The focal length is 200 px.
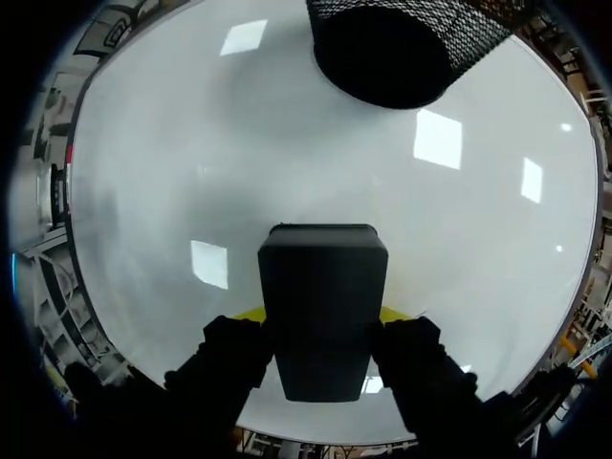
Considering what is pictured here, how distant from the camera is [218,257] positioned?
0.116 metres

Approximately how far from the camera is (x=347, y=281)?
76 mm

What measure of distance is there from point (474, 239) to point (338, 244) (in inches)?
3.62

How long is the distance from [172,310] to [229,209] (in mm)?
120

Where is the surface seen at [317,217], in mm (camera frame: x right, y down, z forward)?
(0, -6, 104)

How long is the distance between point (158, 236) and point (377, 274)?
154 mm

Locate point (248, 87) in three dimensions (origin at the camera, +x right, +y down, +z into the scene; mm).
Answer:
(-41, -83, 91)

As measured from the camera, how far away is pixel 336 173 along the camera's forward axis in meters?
0.098

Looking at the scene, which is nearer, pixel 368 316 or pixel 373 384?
pixel 368 316

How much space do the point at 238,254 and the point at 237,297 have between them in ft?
0.105

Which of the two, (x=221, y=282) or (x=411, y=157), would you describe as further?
(x=221, y=282)

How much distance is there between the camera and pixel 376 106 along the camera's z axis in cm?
8.8

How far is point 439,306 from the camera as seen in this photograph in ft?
0.357

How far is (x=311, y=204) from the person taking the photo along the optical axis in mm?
103

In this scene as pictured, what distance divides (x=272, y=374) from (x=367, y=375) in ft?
0.266

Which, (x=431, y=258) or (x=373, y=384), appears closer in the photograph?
(x=431, y=258)

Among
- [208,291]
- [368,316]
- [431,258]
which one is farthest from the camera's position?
[208,291]

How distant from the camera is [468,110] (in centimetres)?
8.0

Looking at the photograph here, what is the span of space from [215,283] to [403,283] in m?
0.120

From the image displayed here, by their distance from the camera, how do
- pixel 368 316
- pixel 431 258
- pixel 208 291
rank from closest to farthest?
pixel 368 316 < pixel 431 258 < pixel 208 291

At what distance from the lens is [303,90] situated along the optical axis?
8.9 cm

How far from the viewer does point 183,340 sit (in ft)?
0.478

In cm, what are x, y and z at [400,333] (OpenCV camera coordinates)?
(3.5, 4.4, 7.2)
